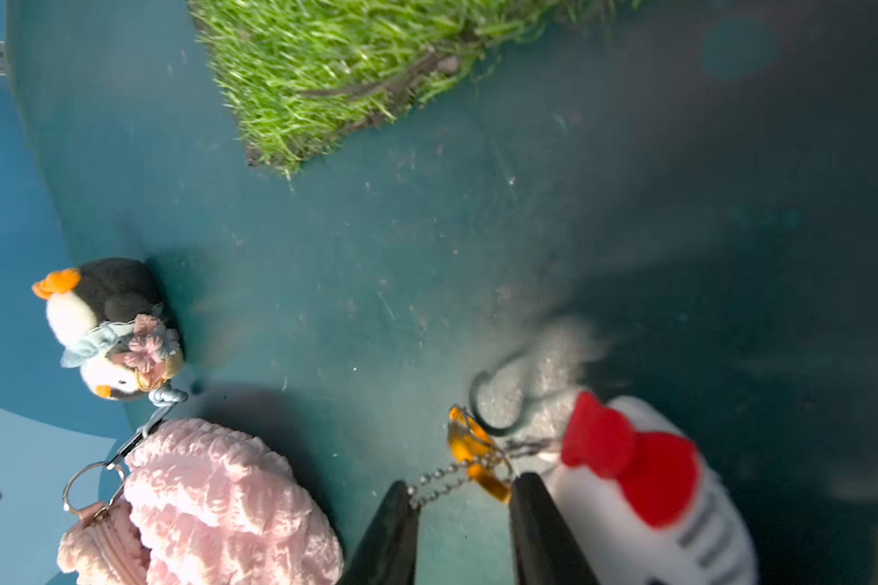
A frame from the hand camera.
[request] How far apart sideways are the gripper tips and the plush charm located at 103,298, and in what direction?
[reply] 0.279 m to the left.
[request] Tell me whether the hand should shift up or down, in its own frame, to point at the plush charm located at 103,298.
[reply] Down.
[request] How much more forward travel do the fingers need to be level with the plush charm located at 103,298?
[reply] 0.204 m.
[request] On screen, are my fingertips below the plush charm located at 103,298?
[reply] Yes.
